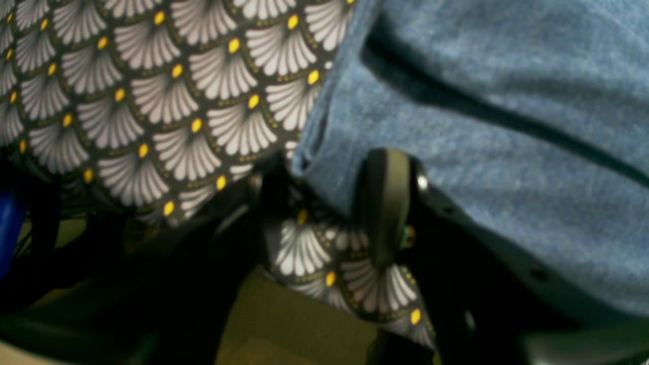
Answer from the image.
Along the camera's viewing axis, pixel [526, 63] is 113 millimetres out.
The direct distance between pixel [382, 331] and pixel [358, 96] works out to 102 millimetres.
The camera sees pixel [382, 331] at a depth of 119 millimetres.
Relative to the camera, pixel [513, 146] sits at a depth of 115 millimetres.
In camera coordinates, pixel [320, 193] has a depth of 112 millimetres.
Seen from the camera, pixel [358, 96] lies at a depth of 119 millimetres.
